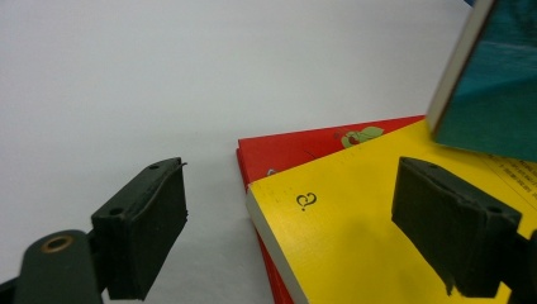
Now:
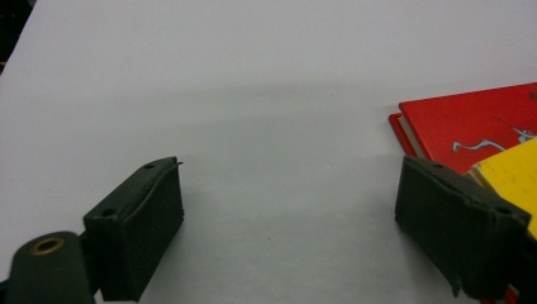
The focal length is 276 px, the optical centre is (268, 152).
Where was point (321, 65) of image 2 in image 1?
[193, 109]
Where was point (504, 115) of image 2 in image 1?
[312, 149]
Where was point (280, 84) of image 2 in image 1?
[156, 124]
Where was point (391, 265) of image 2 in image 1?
[211, 263]
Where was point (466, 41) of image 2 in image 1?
[313, 93]
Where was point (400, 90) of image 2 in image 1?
[252, 130]
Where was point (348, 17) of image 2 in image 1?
[226, 71]
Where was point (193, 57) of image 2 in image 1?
[85, 101]
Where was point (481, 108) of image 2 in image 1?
[297, 144]
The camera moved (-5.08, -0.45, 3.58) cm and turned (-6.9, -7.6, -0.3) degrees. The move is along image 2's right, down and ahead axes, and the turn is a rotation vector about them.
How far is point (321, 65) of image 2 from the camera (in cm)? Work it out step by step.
Match in image 1: (193, 109)
Lens distortion: small
With the camera's turn undone = (193, 109) rotated by (6.9, 7.6, 0.3) degrees = (230, 75)
Parallax in x = 230 - 321 = -91 px
Pixels from centre = 230 - 268 = -38 px
Depth = (focal length * move right - pixels from centre * move ahead) / parallax = (276 * (-5.08) - (-38) * 3.58) / (-91) = (-1402.08 - (-136.04)) / (-91) = -1266.04 / (-91) = 13.9 cm
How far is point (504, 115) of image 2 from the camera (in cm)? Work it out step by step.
Match in image 1: (312, 149)
Lens distortion: small
With the camera's turn undone = (312, 149) rotated by (6.9, 7.6, 0.3) degrees = (351, 115)
Parallax in x = 351 - 504 = -153 px
Pixels from centre = 351 - 268 = 83 px
Depth = (focal length * move right - pixels from centre * move ahead) / parallax = (276 * (-5.08) - 83 * 3.58) / (-153) = (-1402.08 - 297.14) / (-153) = -1699.22 / (-153) = 11.1 cm
